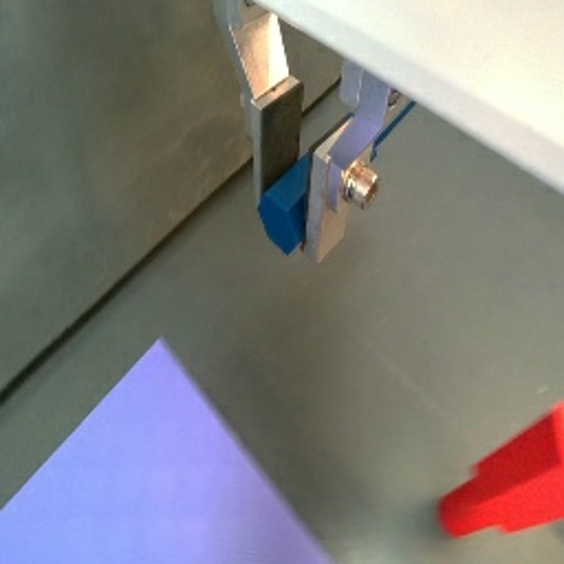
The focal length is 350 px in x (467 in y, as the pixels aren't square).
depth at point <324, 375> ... 8.1 inches.
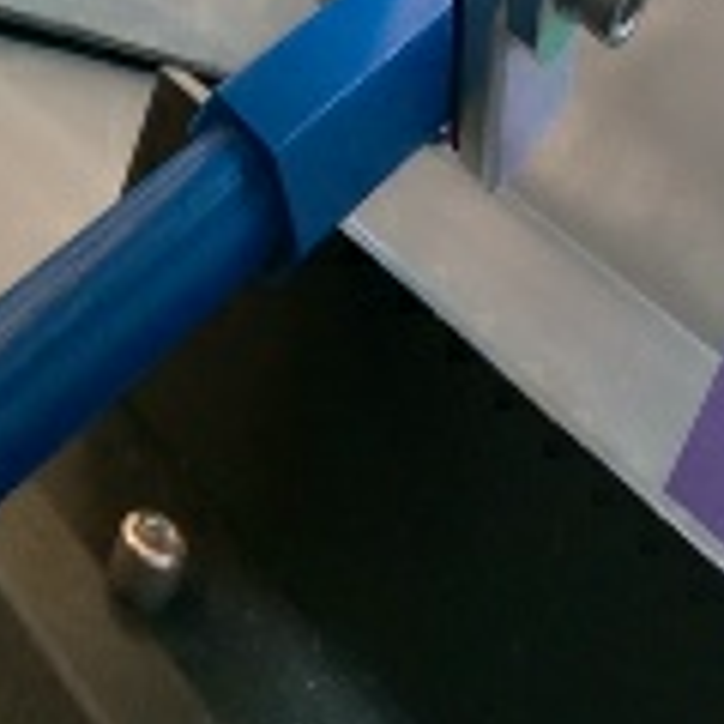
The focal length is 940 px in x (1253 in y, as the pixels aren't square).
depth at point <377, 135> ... 5.1 inches.
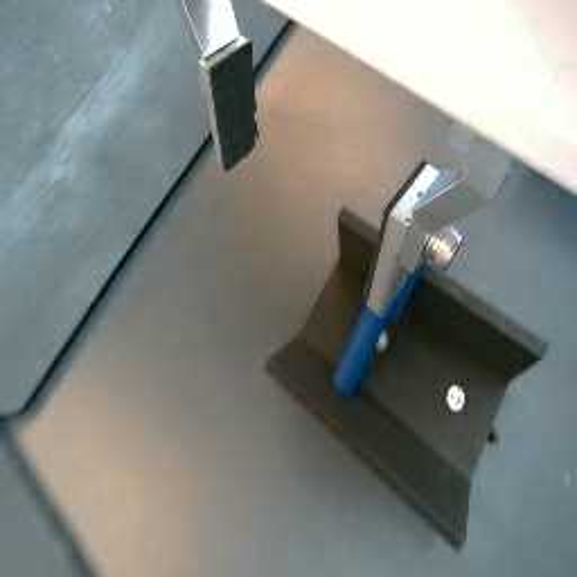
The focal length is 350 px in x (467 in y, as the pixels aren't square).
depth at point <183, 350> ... 10.2 inches.
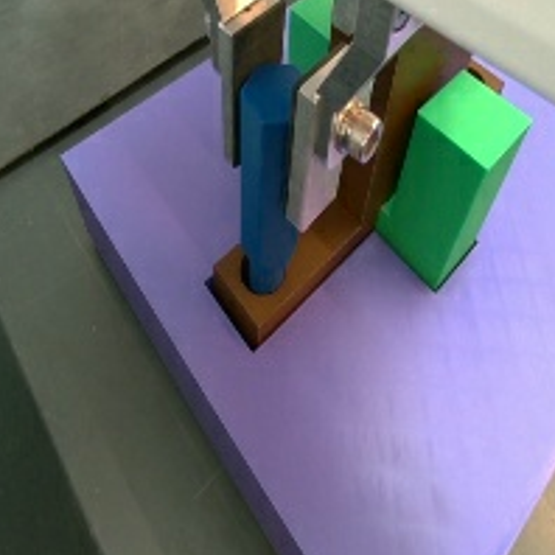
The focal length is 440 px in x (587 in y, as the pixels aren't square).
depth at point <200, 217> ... 8.2 inches.
